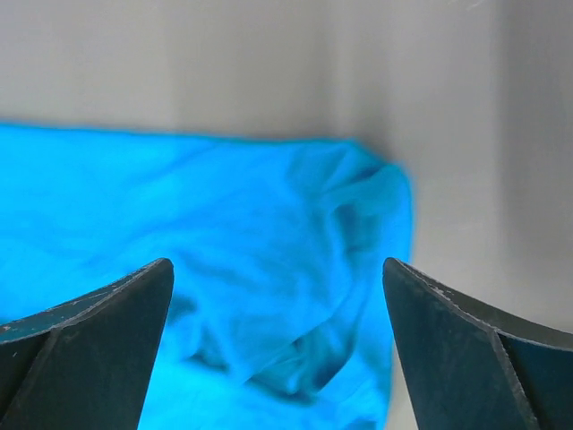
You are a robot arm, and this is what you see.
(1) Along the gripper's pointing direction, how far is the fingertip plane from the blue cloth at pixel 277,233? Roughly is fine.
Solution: 8 cm.
